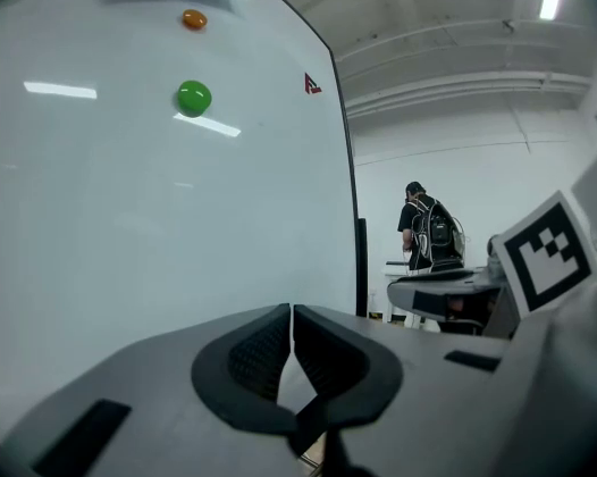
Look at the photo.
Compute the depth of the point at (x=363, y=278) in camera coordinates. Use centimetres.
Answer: 38.1 cm or so.
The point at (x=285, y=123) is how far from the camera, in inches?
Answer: 7.8 in.
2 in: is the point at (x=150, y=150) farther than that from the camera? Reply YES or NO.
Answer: YES.
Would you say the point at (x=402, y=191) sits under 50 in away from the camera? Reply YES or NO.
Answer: NO.
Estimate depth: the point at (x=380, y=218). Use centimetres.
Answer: Looks like 227.3 cm.
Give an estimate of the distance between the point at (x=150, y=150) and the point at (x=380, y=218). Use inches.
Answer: Best guess: 99.7 in.
